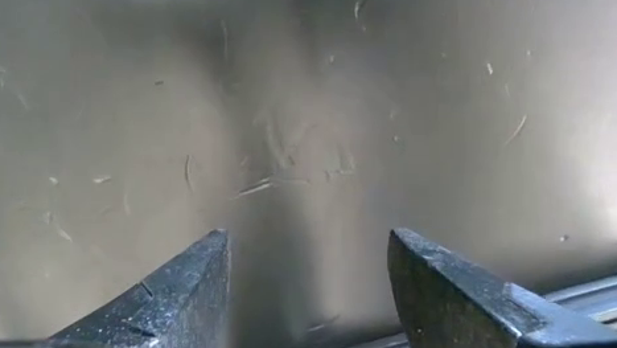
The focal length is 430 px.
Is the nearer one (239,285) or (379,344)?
(239,285)

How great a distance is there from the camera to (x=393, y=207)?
0.184 metres

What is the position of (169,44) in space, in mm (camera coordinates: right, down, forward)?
(-44, -41, 134)

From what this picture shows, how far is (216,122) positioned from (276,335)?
125 mm

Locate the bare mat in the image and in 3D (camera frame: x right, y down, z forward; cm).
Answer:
[308, 301], at (0.0, 6.2, 21.0)

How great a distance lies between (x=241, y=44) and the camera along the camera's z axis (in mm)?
137

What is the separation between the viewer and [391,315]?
22.4 cm

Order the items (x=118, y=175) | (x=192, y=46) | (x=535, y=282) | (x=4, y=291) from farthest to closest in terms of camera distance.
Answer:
(x=535, y=282) → (x=4, y=291) → (x=118, y=175) → (x=192, y=46)

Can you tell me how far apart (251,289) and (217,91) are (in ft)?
0.324

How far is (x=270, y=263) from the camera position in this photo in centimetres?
19.2

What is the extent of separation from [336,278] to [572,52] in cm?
13.1

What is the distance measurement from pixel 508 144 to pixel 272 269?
0.112 metres

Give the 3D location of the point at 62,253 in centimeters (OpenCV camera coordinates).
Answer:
(-10.4, 3.3, 17.3)

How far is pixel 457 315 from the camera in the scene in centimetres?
7.5

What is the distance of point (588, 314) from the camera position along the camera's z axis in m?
0.230

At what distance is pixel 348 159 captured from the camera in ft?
0.549

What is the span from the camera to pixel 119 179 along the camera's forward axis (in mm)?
158
